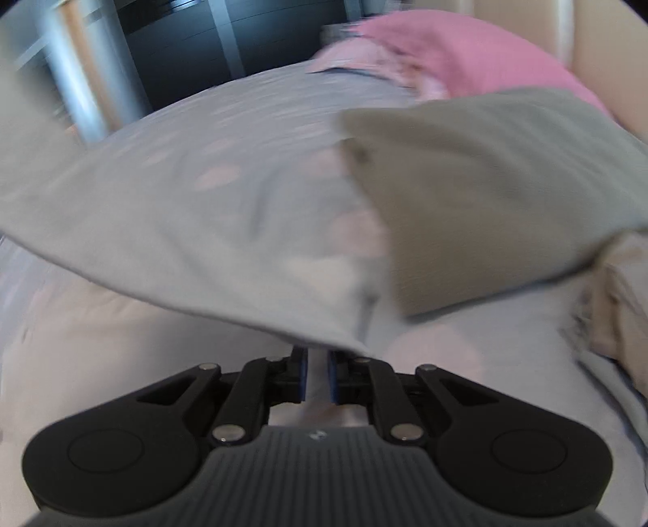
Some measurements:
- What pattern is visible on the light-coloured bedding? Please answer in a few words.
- Pale pink spots
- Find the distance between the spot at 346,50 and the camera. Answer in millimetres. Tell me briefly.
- Its depth is about 777 millimetres.
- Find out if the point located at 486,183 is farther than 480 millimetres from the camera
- No.
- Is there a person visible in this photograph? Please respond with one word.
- No
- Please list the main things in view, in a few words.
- Bed, pink pillow, grey-green folded fabric, bedding, beige cloth, black gripper
